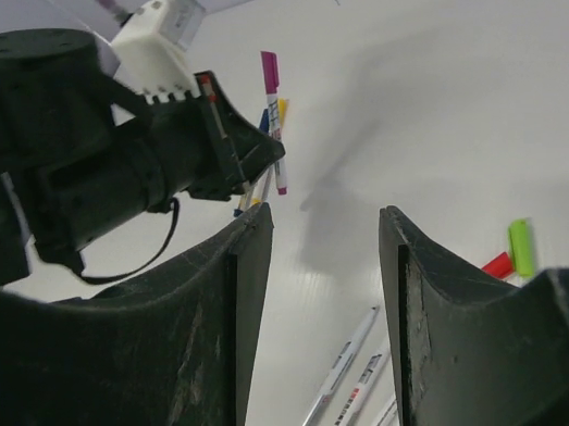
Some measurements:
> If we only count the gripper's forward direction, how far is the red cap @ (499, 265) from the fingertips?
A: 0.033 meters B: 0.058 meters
B
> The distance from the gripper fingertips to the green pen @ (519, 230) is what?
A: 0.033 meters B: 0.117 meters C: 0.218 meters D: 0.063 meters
C
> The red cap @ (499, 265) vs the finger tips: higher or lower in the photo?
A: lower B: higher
A
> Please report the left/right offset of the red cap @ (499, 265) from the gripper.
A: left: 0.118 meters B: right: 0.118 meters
B
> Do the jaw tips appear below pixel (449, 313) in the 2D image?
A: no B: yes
A
